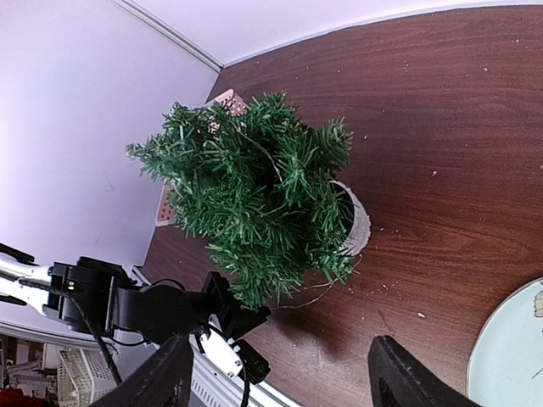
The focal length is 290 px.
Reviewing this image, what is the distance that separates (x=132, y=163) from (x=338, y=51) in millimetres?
644

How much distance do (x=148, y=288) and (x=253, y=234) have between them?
117mm

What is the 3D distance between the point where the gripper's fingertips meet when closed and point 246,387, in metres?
0.246

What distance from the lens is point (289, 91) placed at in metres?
0.593

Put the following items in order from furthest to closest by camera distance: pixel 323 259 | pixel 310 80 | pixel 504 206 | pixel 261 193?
pixel 310 80 → pixel 504 206 → pixel 323 259 → pixel 261 193

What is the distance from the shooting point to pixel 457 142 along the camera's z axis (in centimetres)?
32.5

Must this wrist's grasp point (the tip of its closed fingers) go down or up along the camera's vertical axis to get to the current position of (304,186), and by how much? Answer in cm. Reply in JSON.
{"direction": "up", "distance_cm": 6.5}

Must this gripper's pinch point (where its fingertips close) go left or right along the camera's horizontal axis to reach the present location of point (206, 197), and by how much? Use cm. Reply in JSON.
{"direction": "left", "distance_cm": 5.0}

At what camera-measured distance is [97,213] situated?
0.726m

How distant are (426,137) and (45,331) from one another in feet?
3.444

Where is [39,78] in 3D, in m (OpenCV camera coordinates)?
(-0.638, -0.333, 0.545)

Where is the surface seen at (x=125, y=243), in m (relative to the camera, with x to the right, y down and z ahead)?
(-0.459, 0.129, 0.793)

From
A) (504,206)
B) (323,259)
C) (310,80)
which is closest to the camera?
(323,259)

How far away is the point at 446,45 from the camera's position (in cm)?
37.2

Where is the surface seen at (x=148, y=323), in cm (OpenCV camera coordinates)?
(-11.1, 10.6, 21.9)

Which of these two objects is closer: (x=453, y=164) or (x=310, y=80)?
(x=453, y=164)

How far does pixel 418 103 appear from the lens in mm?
381

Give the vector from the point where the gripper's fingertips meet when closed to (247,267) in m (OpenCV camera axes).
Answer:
(-0.023, -0.005, 0.119)

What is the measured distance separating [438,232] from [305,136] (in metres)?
0.221

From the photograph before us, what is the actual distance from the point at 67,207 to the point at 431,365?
0.877 metres

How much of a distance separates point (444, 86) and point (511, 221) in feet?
0.732

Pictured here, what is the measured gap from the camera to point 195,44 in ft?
2.735

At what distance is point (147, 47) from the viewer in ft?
2.460

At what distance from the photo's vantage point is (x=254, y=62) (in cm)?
75.1

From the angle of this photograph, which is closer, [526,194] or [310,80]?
[526,194]

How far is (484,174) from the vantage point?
289mm

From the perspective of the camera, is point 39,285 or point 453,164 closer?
point 39,285
